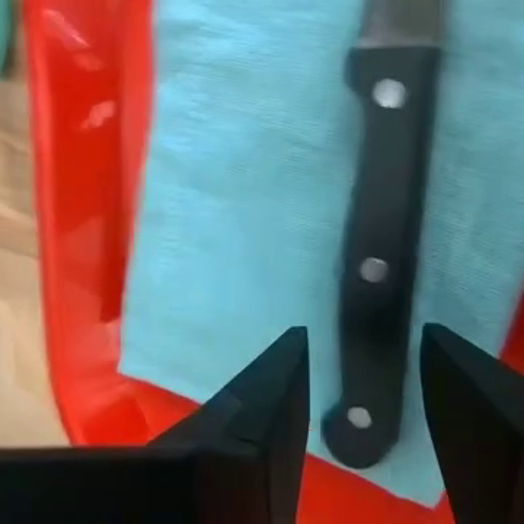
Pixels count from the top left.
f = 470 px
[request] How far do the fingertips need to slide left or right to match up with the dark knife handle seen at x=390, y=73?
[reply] 0.007 m right
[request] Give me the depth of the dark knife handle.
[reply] around 0.109 m
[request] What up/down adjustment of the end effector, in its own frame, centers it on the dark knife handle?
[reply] 0.059 m up
